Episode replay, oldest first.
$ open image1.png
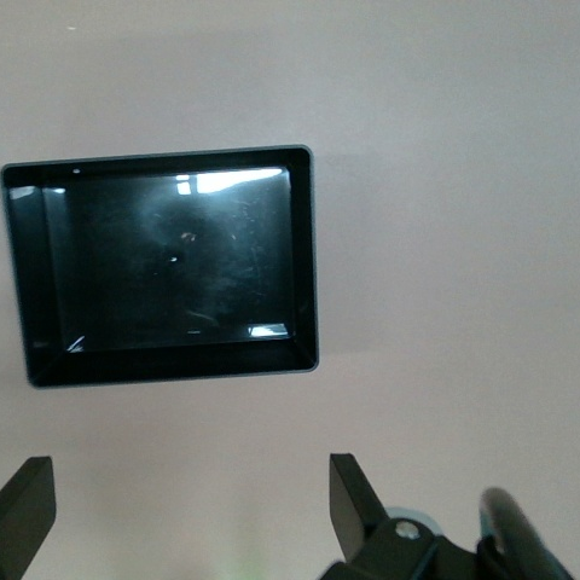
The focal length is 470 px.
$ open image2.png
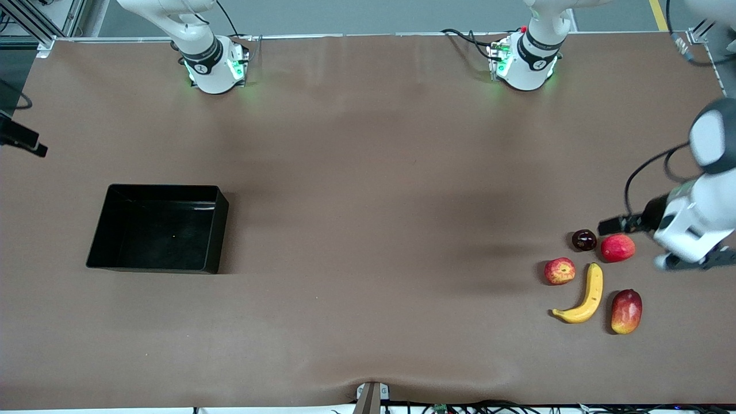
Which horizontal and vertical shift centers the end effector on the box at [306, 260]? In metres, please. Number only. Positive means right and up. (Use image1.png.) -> [0.110, 0.052]
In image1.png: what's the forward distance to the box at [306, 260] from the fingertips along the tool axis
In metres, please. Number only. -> 0.380
